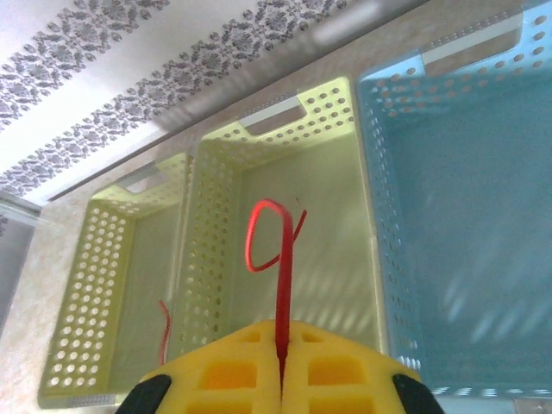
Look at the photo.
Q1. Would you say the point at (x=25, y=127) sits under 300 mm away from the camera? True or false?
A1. False.

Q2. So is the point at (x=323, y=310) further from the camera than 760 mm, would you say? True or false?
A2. False.

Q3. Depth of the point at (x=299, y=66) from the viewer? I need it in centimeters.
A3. About 54.8 cm.

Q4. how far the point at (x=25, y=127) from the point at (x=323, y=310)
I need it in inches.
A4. My estimate is 25.1 in.

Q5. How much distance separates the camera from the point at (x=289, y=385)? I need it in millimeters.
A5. Estimated at 62 mm.

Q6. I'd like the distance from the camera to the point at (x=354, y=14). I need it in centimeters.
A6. Roughly 48.0 cm.

